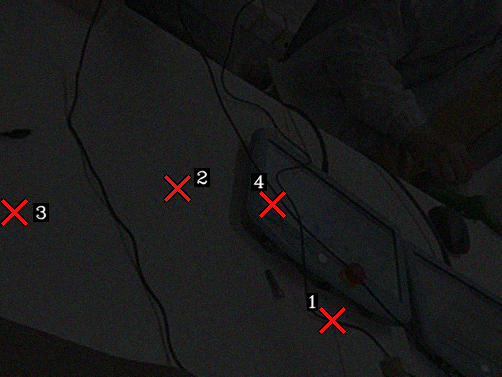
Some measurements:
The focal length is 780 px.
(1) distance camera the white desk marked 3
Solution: approx. 773 mm
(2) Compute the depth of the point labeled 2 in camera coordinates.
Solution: approx. 986 mm
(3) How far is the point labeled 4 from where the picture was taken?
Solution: approx. 1067 mm
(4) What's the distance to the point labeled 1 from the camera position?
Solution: approx. 1039 mm
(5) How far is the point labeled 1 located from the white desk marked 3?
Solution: approx. 462 mm
